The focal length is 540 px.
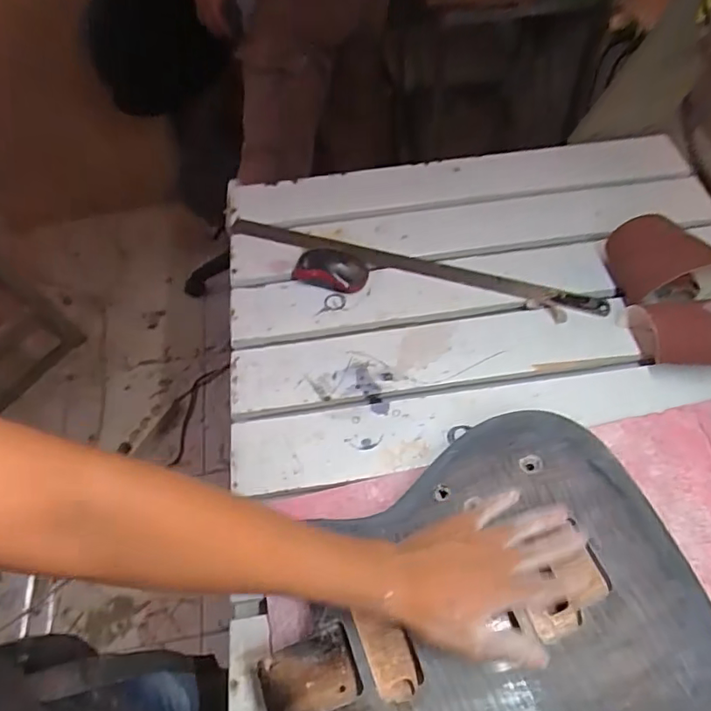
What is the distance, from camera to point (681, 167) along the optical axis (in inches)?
31.29

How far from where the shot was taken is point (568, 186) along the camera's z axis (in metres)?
0.800

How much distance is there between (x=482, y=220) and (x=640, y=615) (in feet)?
1.757

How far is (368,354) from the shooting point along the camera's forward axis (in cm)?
66.1

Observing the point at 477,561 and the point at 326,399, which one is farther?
the point at 326,399

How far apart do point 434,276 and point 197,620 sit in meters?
1.045

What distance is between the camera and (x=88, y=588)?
1259 mm

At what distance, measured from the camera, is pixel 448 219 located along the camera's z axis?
78.2 cm

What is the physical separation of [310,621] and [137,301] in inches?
68.68

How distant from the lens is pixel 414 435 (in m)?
0.596

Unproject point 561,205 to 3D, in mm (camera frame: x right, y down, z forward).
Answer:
(297, -214, 776)

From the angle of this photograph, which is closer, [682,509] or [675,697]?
[675,697]

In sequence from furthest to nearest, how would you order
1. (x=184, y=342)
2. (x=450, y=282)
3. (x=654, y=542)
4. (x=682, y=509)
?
(x=184, y=342), (x=450, y=282), (x=682, y=509), (x=654, y=542)

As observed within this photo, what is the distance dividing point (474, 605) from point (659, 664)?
0.509ft

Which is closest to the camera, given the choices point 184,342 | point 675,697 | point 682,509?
point 675,697

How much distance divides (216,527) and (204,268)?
4.971 feet

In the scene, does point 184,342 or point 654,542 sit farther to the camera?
point 184,342

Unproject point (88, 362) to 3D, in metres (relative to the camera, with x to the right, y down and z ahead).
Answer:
(-0.777, 0.023, 1.628)

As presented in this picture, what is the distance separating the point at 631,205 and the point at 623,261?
0.438 ft

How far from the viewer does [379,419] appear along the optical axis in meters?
0.613

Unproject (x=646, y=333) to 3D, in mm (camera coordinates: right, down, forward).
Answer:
(346, -25, 630)

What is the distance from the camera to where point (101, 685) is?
0.445 m

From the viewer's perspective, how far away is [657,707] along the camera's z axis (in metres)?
0.394
